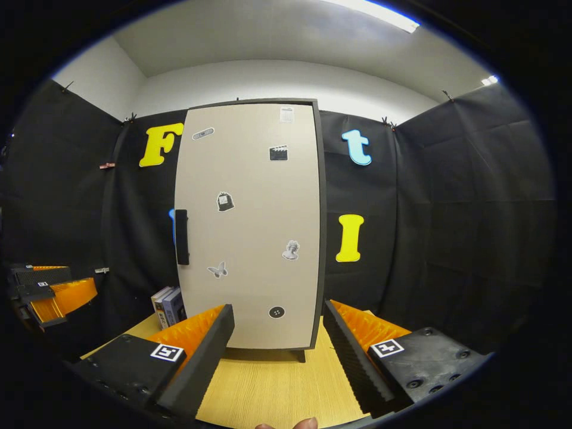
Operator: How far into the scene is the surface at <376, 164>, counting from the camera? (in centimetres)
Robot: Around 106.8 centimetres.
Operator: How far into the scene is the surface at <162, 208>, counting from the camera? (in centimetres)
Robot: Around 82.5 centimetres.
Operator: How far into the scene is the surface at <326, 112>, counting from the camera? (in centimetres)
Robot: Around 103.5 centimetres.
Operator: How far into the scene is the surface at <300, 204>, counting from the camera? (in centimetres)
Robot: Around 38.5 centimetres.
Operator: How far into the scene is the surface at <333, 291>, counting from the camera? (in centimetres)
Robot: Around 105.7 centimetres.
